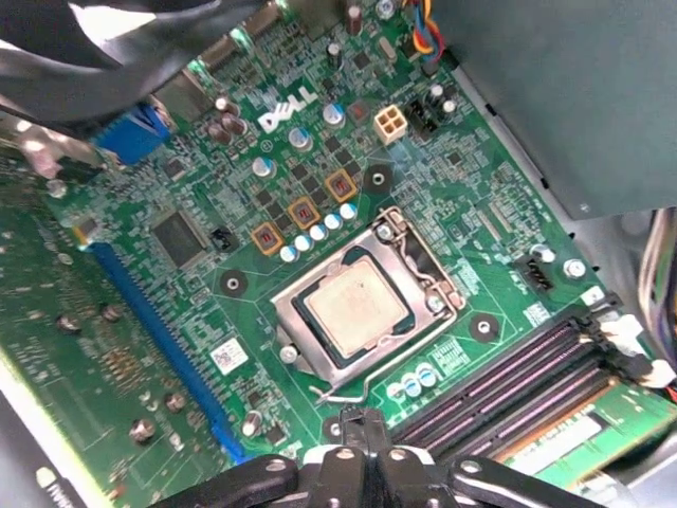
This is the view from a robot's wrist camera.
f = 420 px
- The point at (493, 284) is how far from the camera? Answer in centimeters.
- Close to 17.4 centimeters.
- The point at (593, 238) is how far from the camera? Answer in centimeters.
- Close to 18.0 centimeters.
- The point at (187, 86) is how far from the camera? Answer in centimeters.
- Close to 15.3 centimeters.
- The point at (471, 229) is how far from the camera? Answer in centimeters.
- Close to 17.4 centimeters.
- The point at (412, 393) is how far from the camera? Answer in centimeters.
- Close to 17.2 centimeters.
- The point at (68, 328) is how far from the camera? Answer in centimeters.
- Close to 13.0 centimeters.
